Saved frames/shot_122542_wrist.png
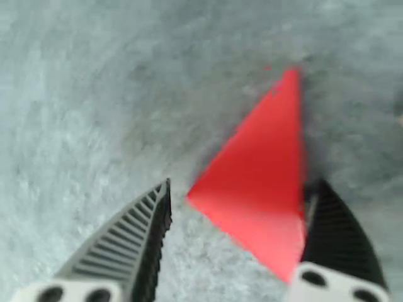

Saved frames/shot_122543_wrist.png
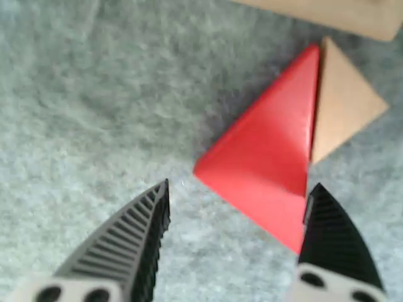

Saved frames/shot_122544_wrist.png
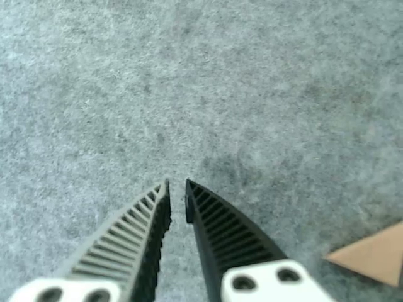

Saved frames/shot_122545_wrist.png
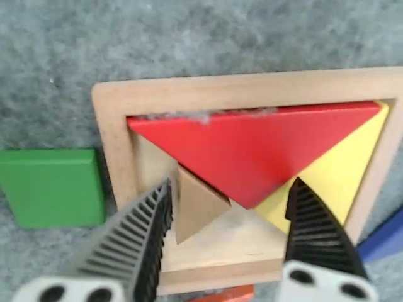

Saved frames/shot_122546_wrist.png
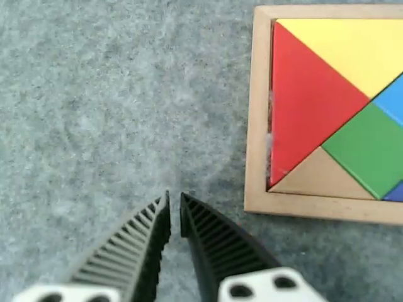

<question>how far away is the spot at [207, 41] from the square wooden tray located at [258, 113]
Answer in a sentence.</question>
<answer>The Euclidean distance from the square wooden tray located at [258, 113] to the spot at [207, 41] measures 5.0 centimeters.</answer>
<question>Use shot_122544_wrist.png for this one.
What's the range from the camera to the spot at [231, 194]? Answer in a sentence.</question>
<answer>The picture puts the spot at [231, 194] at a depth of 15.5 centimeters.</answer>
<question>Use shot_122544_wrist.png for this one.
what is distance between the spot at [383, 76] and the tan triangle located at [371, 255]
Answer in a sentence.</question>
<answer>From the spot at [383, 76] to the tan triangle located at [371, 255] it is 9.7 centimeters.</answer>
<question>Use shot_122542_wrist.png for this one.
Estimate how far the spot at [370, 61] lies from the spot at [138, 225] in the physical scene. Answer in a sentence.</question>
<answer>The estimated distance from the spot at [370, 61] to the spot at [138, 225] is 10.1 centimeters.</answer>
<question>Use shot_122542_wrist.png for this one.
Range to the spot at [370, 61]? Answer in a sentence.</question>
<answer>The spot at [370, 61] has a depth from the camera of 10.3 centimeters.</answer>
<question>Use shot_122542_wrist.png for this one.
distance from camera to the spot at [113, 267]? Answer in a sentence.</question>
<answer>Looking through the camera, the spot at [113, 267] is about 8.1 centimeters away.</answer>
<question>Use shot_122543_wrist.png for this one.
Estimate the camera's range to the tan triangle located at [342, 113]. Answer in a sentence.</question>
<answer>The distance from the camera to the tan triangle located at [342, 113] is 11.4 centimeters.</answer>
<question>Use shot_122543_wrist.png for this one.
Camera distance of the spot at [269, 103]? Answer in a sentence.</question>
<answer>The picture puts the spot at [269, 103] at a depth of 11.3 centimeters.</answer>
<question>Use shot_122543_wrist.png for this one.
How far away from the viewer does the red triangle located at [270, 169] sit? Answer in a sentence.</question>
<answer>In camera coordinates, the red triangle located at [270, 169] has a depth of 12.4 centimeters.</answer>
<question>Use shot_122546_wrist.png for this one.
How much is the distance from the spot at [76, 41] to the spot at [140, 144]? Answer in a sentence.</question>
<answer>The Euclidean distance from the spot at [76, 41] to the spot at [140, 144] measures 7.7 centimeters.</answer>
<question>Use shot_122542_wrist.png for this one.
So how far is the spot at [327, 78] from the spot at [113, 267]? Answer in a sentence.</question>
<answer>The vector from the spot at [327, 78] to the spot at [113, 267] has a length of 9.9 centimeters.</answer>
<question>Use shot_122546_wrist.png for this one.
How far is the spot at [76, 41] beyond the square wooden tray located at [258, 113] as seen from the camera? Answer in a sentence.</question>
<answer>The spot at [76, 41] is farther from the camera than the square wooden tray located at [258, 113] by 2.6 centimeters.</answer>
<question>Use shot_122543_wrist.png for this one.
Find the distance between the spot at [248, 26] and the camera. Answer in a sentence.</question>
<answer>The camera is separated from the spot at [248, 26] by 11.2 centimeters.</answer>
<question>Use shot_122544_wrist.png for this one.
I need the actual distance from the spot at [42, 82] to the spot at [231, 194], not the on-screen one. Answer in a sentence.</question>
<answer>Measured point to point, the spot at [42, 82] and the spot at [231, 194] are 13.4 centimeters apart.</answer>
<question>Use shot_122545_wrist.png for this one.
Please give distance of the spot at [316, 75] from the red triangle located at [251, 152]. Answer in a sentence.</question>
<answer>The distance of the spot at [316, 75] from the red triangle located at [251, 152] is about 4.2 centimeters.</answer>
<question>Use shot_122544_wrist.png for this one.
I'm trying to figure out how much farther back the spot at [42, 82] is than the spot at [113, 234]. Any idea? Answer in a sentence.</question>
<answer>From the viewpoint, the spot at [42, 82] is farther than the spot at [113, 234] by approximately 8.1 centimeters.</answer>
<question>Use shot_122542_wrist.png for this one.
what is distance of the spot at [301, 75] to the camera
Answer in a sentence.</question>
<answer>The spot at [301, 75] lies at roughly 11.0 centimeters from the camera.</answer>
